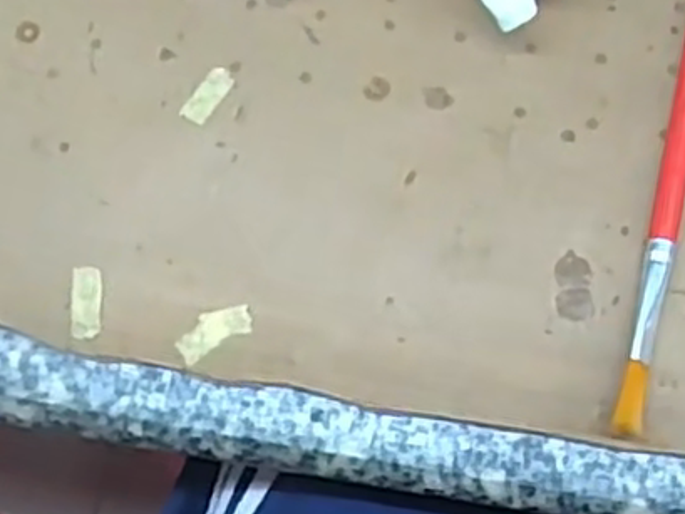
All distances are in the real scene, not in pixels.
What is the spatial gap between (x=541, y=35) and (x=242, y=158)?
3.55 inches

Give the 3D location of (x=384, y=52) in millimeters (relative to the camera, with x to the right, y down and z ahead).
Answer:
(12, -57, 296)

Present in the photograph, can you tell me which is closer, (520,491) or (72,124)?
(520,491)

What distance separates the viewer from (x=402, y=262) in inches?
11.00

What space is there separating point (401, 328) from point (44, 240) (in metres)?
0.098

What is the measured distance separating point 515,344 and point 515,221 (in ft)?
0.107

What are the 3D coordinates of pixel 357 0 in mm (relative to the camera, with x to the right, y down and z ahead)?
(4, -73, 301)

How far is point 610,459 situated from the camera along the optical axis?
27.0cm

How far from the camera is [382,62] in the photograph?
0.295 metres

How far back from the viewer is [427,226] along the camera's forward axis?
28.1cm

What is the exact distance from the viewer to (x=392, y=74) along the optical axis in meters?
0.294

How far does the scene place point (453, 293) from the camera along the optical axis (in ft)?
0.906

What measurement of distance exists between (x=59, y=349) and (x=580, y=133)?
5.87 inches

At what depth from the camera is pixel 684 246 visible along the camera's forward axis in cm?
27.3

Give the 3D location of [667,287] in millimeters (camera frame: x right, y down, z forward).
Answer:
(84, 8, 268)

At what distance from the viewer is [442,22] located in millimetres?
297

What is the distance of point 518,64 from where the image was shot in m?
0.291

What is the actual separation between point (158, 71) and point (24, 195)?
0.160 ft

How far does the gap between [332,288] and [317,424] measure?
0.035 m
